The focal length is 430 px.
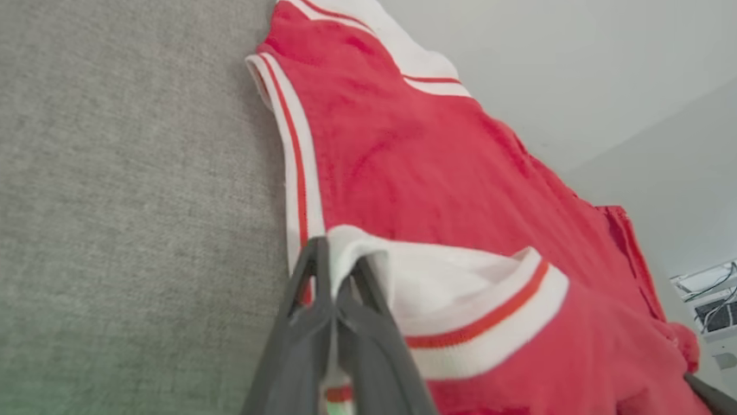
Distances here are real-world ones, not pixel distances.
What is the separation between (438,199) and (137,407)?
13.2cm

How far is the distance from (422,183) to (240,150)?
0.078 meters

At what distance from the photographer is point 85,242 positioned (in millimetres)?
98

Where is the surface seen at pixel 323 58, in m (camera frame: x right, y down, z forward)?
(-0.021, -0.067, 0.188)

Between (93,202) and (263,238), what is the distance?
0.159ft

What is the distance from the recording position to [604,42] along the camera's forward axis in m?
0.554

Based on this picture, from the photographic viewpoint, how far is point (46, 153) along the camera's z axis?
10.1 cm

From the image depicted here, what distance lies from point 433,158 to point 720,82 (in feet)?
2.212

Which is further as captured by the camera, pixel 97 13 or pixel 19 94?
pixel 97 13

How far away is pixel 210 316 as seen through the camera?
111mm

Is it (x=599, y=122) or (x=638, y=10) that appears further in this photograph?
(x=599, y=122)

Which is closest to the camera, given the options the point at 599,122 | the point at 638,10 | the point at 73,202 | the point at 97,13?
the point at 73,202

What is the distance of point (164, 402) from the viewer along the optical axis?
9.5cm

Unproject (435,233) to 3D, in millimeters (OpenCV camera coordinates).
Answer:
(25, 10, 173)

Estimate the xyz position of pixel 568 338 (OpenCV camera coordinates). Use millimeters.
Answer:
(56, 37, 128)

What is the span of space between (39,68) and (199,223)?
0.205 feet

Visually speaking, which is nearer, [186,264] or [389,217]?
[186,264]

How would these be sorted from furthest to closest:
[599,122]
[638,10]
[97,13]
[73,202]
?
[599,122]
[638,10]
[97,13]
[73,202]

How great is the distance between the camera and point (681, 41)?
56.9cm

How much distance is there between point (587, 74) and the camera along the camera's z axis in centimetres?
59.9

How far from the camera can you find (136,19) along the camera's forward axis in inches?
5.61

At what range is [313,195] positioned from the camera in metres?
0.145

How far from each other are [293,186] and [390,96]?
84 millimetres
